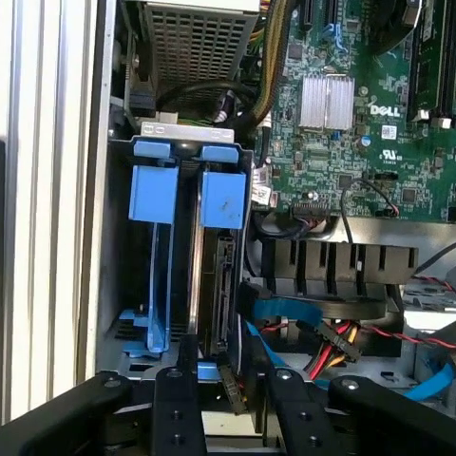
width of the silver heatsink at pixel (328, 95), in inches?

Close to 1.8 inches.

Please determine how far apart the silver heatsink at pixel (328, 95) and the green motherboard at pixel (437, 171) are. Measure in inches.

Approximately 4.7 inches.

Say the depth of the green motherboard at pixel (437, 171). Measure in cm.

Approximately 32.7 centimeters.

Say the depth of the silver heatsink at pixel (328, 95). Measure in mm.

It's 311 millimeters away.

